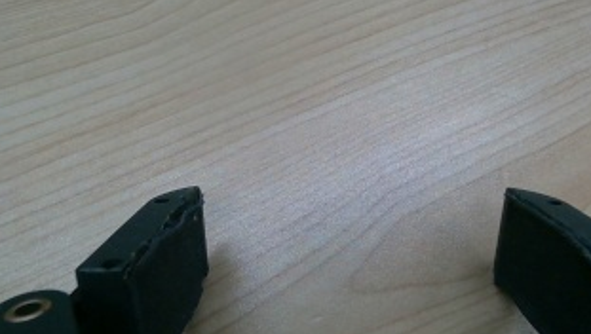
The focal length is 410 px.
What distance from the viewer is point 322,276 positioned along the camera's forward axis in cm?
10.2

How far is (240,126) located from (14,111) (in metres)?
0.072

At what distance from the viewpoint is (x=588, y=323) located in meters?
0.062

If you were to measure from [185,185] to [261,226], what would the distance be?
26 millimetres

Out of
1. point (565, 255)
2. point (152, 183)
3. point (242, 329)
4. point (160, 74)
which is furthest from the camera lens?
point (160, 74)

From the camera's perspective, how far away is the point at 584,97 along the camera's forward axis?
0.130 metres

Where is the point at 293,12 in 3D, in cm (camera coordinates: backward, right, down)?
(-15.5, -0.1, -5.7)

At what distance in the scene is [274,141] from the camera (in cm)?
12.4

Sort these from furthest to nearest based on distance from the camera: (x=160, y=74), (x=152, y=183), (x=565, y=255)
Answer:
(x=160, y=74) > (x=152, y=183) > (x=565, y=255)

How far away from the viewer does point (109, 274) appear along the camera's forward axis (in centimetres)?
6.0

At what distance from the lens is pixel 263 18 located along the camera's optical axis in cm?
15.4

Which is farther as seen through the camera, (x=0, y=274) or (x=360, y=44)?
(x=360, y=44)

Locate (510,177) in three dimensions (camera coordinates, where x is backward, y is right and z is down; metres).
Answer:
(-0.115, 0.061, 0.003)

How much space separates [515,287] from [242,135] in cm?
8.3

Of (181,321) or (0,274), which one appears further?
(0,274)

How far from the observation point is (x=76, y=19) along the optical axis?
15.5 cm

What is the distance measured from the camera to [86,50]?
0.482 feet

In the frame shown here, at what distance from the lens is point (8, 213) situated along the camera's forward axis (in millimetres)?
114

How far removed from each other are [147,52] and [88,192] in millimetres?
55

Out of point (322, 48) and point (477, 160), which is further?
point (322, 48)

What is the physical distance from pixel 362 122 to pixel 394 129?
1.0 centimetres

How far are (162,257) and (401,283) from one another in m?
0.059

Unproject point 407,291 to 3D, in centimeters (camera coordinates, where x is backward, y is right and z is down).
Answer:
(-9.9, 2.8, 3.1)
